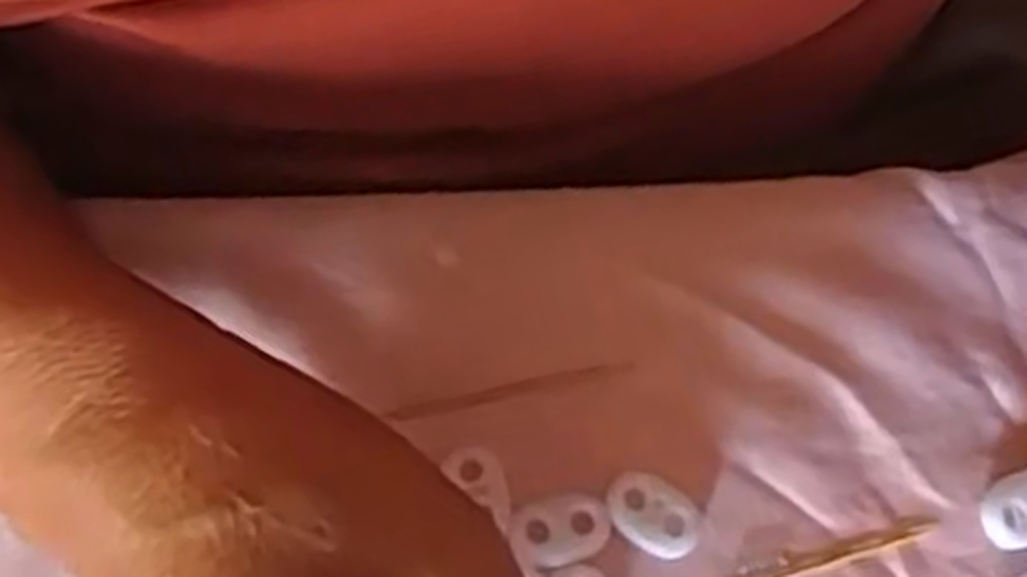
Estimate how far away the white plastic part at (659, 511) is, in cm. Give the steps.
Edge pixels: (608, 487), (696, 545)
Physical span ≈ 2.4 cm
Span in pixels = √((696 − 608)² + (545 − 487)²) = 105 px
Focal length ≈ 1320 px
Depth = focal length × physical span ÷ span in pixels = 1320 × 2.4 ÷ 105 = 30.2 cm
